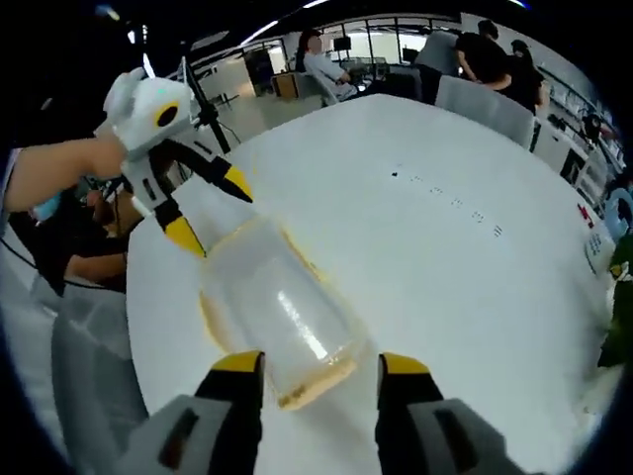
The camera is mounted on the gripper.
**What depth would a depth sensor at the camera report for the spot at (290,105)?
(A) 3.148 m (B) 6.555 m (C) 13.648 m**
(A)

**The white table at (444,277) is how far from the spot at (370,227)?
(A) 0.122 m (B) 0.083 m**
(A)

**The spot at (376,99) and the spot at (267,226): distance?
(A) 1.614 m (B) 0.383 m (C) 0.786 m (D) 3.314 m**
(C)

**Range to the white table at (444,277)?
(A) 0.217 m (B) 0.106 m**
(A)

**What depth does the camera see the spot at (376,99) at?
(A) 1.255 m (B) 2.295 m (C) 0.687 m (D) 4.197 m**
(C)

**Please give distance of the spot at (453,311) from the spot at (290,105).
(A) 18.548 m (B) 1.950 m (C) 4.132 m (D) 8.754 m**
(C)

